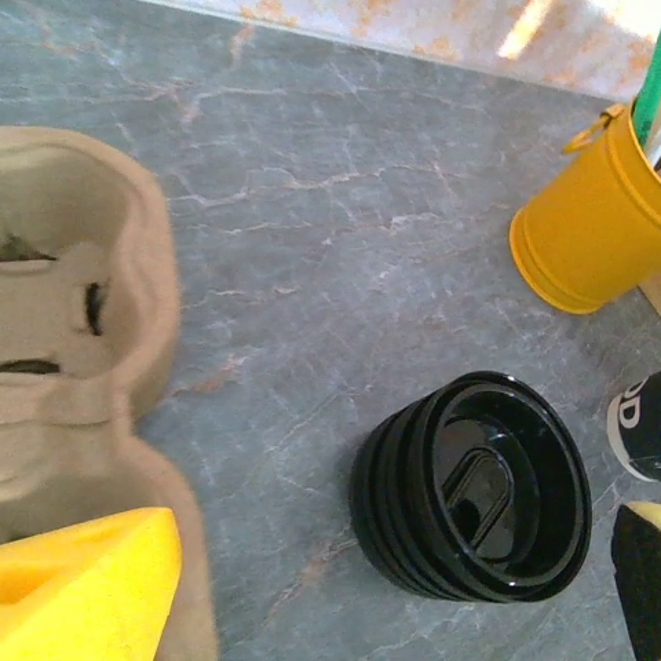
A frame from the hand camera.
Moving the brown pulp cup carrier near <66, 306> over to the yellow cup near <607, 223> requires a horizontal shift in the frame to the right.
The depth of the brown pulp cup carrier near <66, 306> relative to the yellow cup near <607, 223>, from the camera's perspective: closer.
